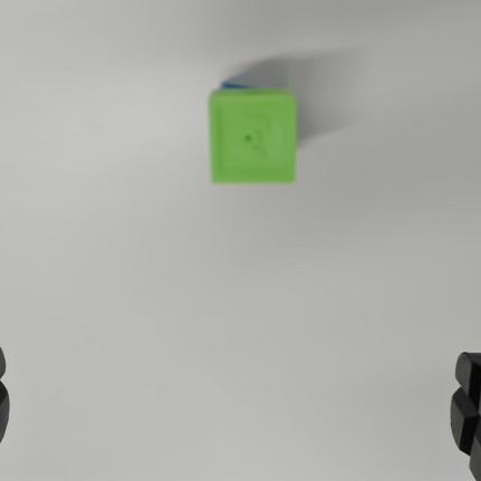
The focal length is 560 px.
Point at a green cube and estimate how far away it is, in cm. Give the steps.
Position in the image: (253, 121)
Edge pixels: (210, 135), (296, 135)
Size in the image = 296 − 210 = 86 px
True size ≈ 5.4 cm
Distance = focal length × true size / size in the image = 560 × 5.4 / 86 = 35.2 cm
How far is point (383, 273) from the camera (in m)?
0.491
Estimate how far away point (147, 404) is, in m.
0.535
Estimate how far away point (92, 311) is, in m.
0.508
